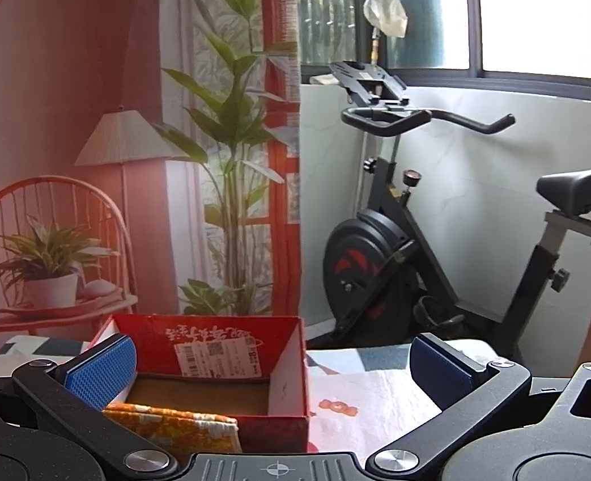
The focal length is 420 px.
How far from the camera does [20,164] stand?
2.739 ft

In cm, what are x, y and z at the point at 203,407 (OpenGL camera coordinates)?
(-14.3, -26.3, -62.2)

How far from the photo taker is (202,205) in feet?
3.645

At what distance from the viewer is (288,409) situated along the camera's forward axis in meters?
0.511

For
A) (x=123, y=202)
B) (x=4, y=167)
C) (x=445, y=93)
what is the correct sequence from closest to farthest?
1. (x=4, y=167)
2. (x=123, y=202)
3. (x=445, y=93)

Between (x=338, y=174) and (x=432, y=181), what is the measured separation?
1.282 feet

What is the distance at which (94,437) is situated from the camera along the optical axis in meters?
0.060

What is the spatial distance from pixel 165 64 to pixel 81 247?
1.659ft

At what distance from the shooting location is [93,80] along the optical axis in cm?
87.4

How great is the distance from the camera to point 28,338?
78.8 cm

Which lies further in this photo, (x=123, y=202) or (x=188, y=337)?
(x=123, y=202)

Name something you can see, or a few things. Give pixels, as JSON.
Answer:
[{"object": "box", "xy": [287, 385]}]

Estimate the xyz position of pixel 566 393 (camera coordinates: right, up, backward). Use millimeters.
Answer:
(57, -32, -71)

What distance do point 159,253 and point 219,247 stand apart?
0.171m

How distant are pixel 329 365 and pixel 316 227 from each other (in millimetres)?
995

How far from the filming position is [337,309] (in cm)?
161.8

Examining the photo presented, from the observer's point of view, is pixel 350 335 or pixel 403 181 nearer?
pixel 403 181

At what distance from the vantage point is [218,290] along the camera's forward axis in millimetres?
1205
